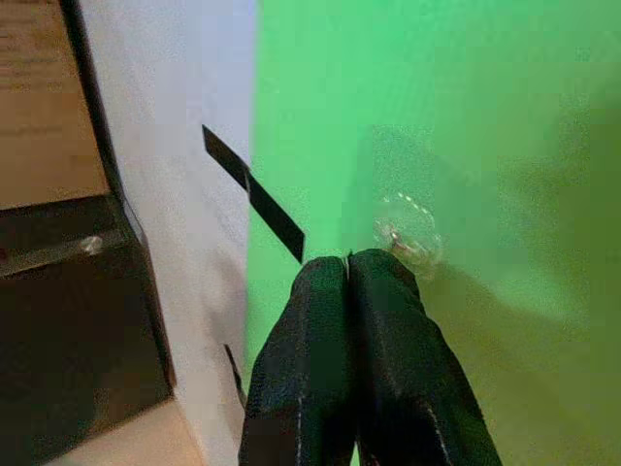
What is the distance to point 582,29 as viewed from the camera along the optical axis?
0.067 metres

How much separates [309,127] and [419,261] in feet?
0.209

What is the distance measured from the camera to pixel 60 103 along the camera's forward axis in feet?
1.632

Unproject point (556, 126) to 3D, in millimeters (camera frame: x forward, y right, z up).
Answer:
(74, 48, 20)

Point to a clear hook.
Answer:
[408,230]

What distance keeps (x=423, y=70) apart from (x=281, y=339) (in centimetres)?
7.2

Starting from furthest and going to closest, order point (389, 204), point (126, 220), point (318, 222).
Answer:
point (126, 220) > point (318, 222) > point (389, 204)

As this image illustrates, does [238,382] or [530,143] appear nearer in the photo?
[530,143]

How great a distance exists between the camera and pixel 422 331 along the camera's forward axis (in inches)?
2.58

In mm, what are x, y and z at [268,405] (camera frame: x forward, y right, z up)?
(60, -6, -27)

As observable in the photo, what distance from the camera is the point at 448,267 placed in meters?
0.105

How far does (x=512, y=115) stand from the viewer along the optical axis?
0.263 feet

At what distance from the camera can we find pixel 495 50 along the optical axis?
0.261 ft

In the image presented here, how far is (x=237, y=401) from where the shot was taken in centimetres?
37.6

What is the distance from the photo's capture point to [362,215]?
0.129 metres

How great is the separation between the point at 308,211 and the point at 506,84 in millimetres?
93

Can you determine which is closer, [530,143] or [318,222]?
[530,143]

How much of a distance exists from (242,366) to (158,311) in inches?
17.31
